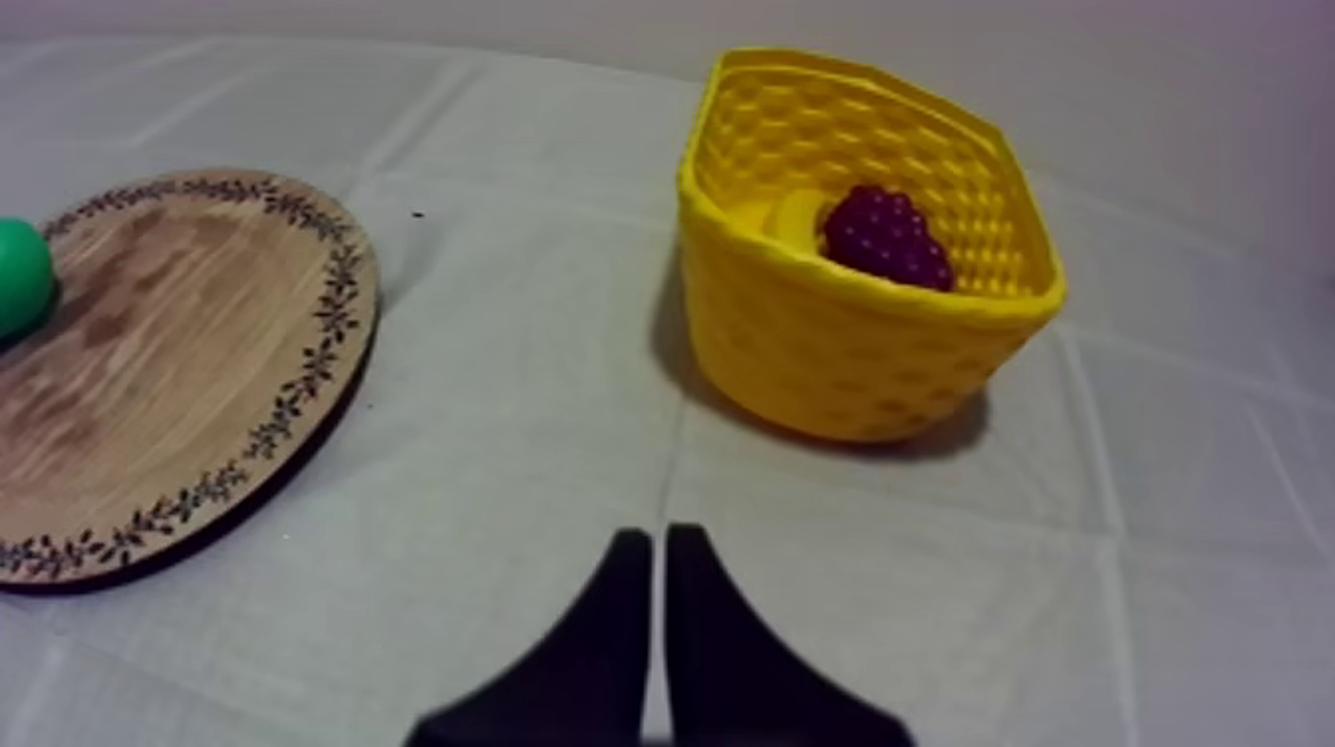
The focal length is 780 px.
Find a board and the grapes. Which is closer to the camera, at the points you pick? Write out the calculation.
Board: at (177, 358), depth ~ 32.9 cm
Grapes: at (887, 235), depth ~ 41.2 cm
Comparison: 32.9 < 41.2
Closer to the camera: board
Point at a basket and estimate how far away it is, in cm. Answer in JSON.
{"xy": [855, 348], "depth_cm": 30.5}
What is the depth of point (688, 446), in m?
0.349
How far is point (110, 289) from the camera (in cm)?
35.5
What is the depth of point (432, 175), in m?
0.470
